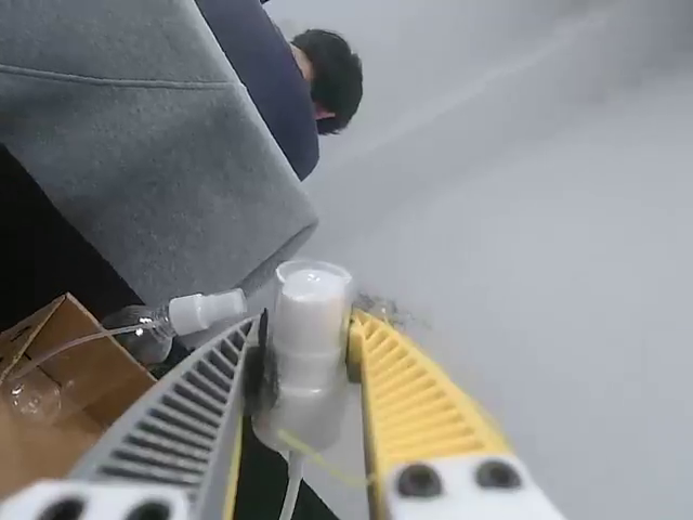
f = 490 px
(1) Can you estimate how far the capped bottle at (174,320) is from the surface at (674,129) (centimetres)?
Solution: 120.4 centimeters
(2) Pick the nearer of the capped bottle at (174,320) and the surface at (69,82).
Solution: the capped bottle at (174,320)
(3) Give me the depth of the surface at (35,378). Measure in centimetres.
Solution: 32.2 centimeters
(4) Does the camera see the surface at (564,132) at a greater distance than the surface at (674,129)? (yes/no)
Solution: yes
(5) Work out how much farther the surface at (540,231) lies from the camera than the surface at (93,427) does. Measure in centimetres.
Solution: 71.3 centimeters
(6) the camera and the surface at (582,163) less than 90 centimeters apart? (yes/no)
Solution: no
